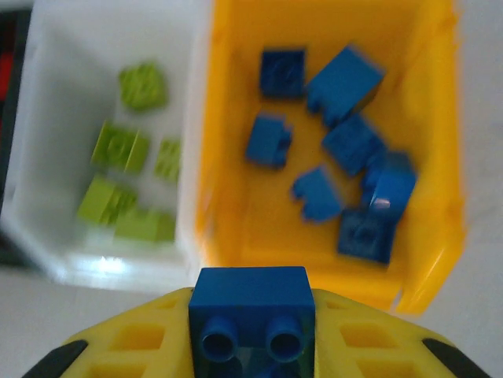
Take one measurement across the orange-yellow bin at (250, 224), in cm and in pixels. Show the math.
Physical size ≈ 12.0 cm
Opposite edges: (202, 156), (459, 156)
Size in pixels = 459 - 202 = 257 px
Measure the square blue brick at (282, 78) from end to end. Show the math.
Physical size ≈ 3.2 cm
Opposite edges: (282, 50), (282, 98)
Size in pixels = 98 - 50 = 48 px
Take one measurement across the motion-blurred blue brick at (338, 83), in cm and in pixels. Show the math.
Physical size ≈ 3.4 cm
Opposite edges: (323, 68), (361, 105)
Size in pixels = √((361 - 323)² + (105 - 68)²) = 53 px
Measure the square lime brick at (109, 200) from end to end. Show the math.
Physical size ≈ 3.1 cm
Opposite edges: (98, 224), (117, 184)
Size in pixels = √((117 - 98)² + (224 - 184)²) = 44 px
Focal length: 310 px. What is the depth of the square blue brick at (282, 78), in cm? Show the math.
Depth = focal length · physical size / size in pixels = 310 · 3.2 / 48 = 20.7 cm
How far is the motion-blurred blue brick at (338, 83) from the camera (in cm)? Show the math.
Depth = focal length · physical size / size in pixels = 310 · 3.4 / 53 = 19.9 cm
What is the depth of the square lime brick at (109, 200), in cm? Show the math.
Depth = focal length · physical size / size in pixels = 310 · 3.1 / 44 = 21.8 cm
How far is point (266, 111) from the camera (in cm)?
23.1
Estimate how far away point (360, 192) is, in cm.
21.0
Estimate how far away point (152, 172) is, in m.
0.249
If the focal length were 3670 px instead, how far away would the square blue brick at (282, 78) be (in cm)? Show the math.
Depth = focal length · physical size / size in pixels = 3670 · 3.2 / 48 = 244.7 cm
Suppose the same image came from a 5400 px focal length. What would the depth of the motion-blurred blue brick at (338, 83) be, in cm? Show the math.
Depth = focal length · physical size / size in pixels = 5400 · 3.4 / 53 = 346.4 cm
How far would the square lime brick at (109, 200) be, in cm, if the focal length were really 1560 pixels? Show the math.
Depth = focal length · physical size / size in pixels = 1560 · 3.1 / 44 = 109.9 cm
